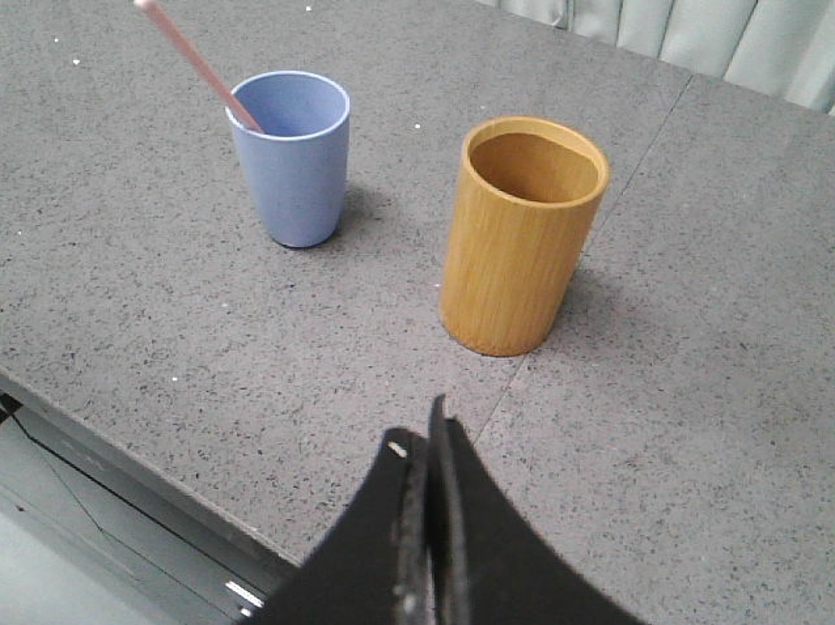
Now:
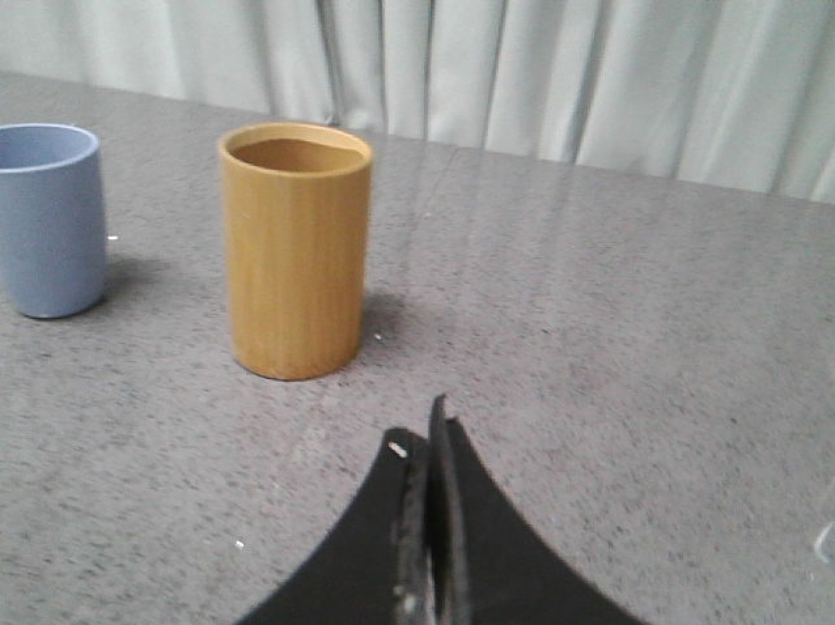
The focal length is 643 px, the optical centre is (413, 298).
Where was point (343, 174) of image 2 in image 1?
[575, 205]
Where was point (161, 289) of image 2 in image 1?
[383, 229]
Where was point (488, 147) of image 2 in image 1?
[729, 77]
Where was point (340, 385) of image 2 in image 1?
[529, 368]
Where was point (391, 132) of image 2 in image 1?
[621, 45]
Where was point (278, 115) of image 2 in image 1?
[502, 9]
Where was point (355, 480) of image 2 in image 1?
[532, 472]
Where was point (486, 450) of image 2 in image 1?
[654, 470]
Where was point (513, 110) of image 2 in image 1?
[772, 43]
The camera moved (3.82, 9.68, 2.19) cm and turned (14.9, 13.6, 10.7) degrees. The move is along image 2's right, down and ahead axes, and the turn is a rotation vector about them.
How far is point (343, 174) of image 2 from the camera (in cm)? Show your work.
Same point in image 1: (575, 205)
Lens distortion: small
Corrected for the turn = (575, 205) rotated by (-14.9, -13.6, -10.7) degrees = (415, 360)
Shift in y = 360 - 174 = 186 px
Pixels from centre = 360 - 298 = 62 px
Depth = (focal length * move down - pixels from centre * move ahead) / shift = (643 * 9.68 - 62 * 2.19) / 186 = (6224.24 - 135.78) / 186 = 6088.46 / 186 = 32.7 cm
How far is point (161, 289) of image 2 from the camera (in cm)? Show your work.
Same point in image 1: (383, 229)
Lens distortion: small
Corrected for the turn = (383, 229) rotated by (-14.9, -13.6, -10.7) degrees = (228, 420)
Shift in y = 420 - 289 = 131 px
Pixels from centre = 420 - 298 = 122 px
Depth = (focal length * move down - pixels from centre * move ahead) / shift = (643 * 9.68 - 122 * 2.19) / 131 = (6224.24 - 267.18) / 131 = 5957.06 / 131 = 45.5 cm
